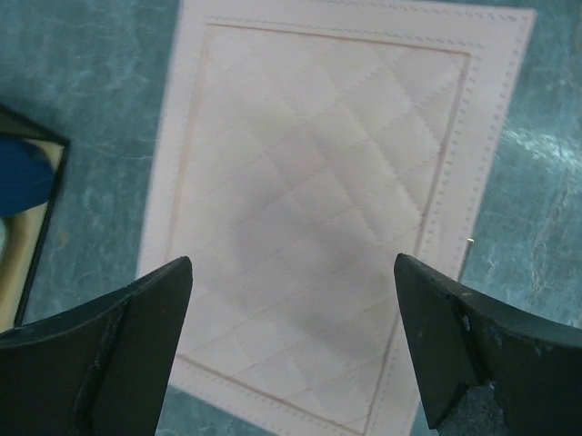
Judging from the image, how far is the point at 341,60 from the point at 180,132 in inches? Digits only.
3.7
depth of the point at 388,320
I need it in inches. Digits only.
6.7
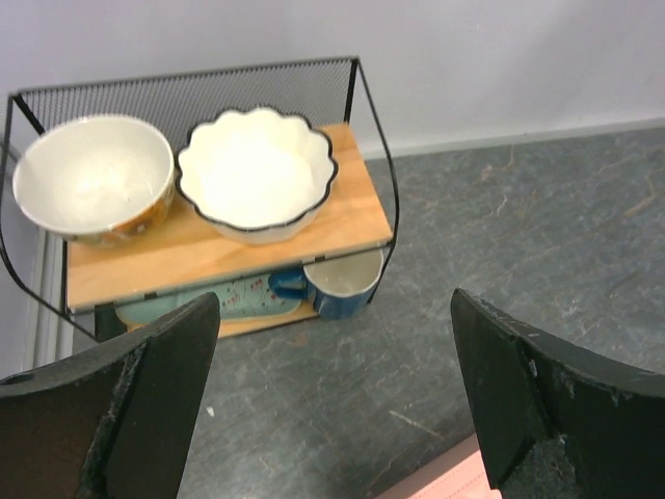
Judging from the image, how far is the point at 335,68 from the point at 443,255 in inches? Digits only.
11.3
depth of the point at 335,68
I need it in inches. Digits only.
18.2
